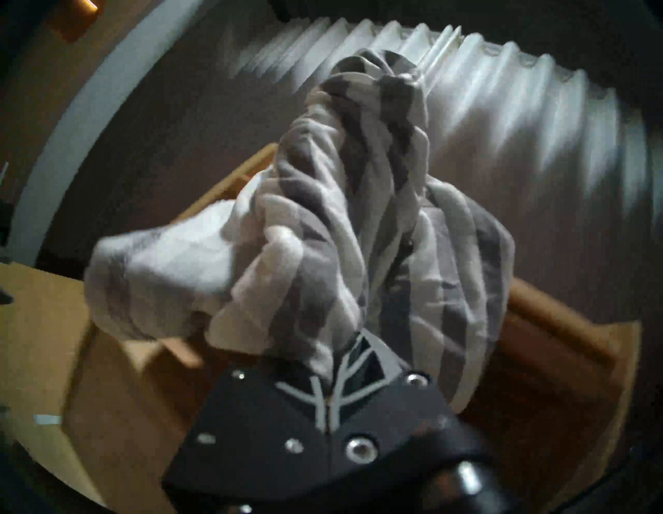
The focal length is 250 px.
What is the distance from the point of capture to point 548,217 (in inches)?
35.52

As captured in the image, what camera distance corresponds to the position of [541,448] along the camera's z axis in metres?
0.161

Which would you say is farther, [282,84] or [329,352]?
[282,84]

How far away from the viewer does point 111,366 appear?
0.172 metres

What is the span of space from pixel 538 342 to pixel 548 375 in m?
0.025

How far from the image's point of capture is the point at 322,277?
8.3cm

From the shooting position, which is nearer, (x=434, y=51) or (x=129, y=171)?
(x=434, y=51)

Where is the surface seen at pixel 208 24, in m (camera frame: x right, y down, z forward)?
(-0.956, -1.841, 1.637)

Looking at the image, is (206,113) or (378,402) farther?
(206,113)

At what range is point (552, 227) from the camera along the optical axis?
2.894ft

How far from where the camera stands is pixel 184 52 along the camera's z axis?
1.643 meters

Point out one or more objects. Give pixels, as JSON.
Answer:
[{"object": "bunched grey-and-white striped shirt", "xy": [322, 233]}]

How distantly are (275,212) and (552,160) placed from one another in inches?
55.80

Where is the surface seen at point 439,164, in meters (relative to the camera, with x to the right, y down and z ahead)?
(0.515, -0.417, 1.121)

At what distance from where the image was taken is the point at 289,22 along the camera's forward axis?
6.197 feet

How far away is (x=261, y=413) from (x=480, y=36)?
2.080 m

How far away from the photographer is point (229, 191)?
0.824 feet

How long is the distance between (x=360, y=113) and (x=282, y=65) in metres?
2.074
